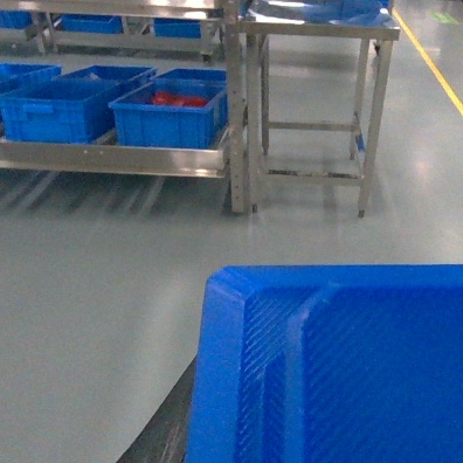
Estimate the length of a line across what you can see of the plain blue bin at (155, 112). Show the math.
Real span ≈ 36.8 cm
Opposite edges: (114, 111), (219, 116)
Span in pixels = √((219 - 114)² + (116 - 111)²) = 105 px
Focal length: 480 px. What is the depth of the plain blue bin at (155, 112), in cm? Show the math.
Distance from the camera = focal length × real span / span in pixels = 480 × 36.8 / 105 = 168.2 cm
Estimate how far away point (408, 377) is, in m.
0.06
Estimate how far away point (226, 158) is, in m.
1.76
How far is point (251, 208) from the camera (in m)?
2.04
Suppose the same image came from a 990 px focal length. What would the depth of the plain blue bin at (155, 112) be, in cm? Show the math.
Distance from the camera = focal length × real span / span in pixels = 990 × 36.8 / 105 = 347.0 cm
